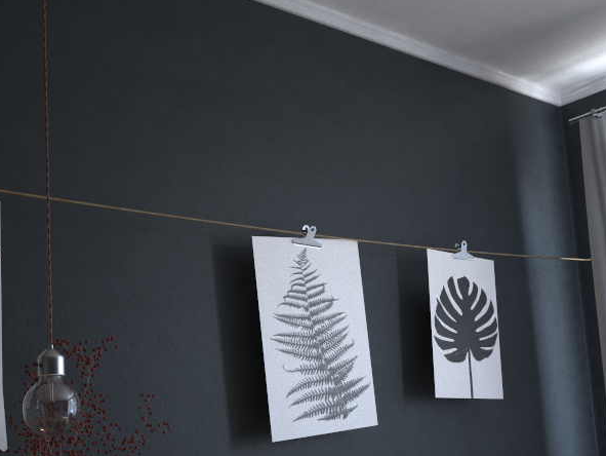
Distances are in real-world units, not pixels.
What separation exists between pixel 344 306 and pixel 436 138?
1020 mm

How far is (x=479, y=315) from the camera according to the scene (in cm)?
356

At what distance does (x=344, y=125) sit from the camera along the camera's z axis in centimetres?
347

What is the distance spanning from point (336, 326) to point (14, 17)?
4.48ft

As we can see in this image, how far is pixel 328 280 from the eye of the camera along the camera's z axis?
10.2ft

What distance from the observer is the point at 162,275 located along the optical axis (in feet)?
9.22

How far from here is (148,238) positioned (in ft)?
9.22

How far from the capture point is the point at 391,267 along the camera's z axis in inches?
136

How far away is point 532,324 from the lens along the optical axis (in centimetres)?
396

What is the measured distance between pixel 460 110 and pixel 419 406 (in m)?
1.33

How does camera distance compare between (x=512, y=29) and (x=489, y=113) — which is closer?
(x=512, y=29)

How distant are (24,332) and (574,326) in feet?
8.63

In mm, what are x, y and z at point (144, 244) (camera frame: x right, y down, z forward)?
(-479, 54, 2795)

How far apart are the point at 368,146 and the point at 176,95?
0.85 meters

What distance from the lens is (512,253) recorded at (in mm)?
3974

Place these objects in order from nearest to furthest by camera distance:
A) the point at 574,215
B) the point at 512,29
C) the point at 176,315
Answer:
the point at 176,315 < the point at 512,29 < the point at 574,215

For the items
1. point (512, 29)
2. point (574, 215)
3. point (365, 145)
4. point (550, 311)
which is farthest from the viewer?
point (574, 215)

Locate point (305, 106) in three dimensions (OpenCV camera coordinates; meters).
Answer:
(0.01, -0.44, 3.36)

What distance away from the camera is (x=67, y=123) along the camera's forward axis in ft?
8.95

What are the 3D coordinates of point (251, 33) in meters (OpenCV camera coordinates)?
(-0.18, -0.68, 3.27)

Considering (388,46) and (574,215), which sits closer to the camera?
(388,46)

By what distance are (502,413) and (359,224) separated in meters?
1.04

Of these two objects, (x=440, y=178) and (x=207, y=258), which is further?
(x=440, y=178)
